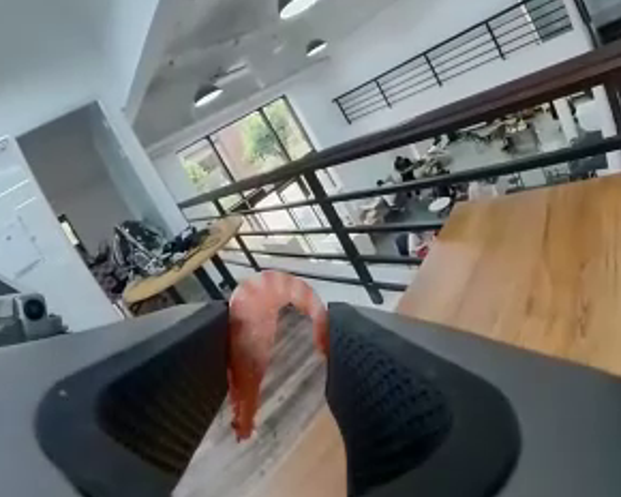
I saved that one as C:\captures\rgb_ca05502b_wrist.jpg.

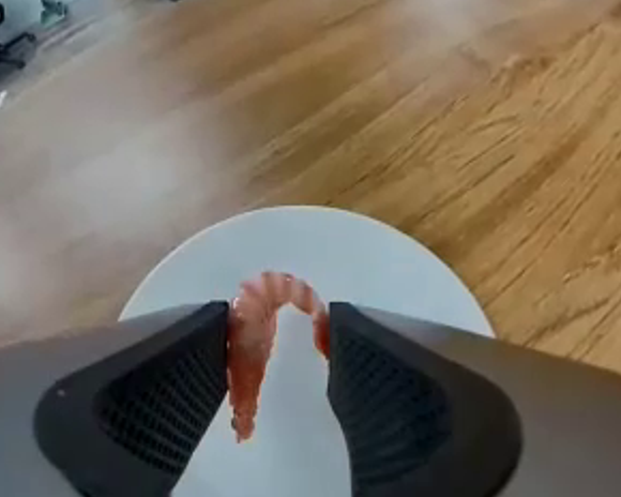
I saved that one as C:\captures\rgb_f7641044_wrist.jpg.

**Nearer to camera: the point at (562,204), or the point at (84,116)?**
The point at (562,204).

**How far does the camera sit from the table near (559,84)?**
0.15 meters.

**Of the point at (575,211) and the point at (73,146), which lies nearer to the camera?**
The point at (575,211).

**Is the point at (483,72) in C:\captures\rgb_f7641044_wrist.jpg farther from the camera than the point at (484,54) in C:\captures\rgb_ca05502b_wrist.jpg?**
No.

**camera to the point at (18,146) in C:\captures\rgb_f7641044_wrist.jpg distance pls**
0.19 meters.

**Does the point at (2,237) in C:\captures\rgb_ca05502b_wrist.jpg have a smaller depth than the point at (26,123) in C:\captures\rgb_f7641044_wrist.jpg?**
No.

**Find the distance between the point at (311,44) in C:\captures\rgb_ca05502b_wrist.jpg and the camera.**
5.79 meters.

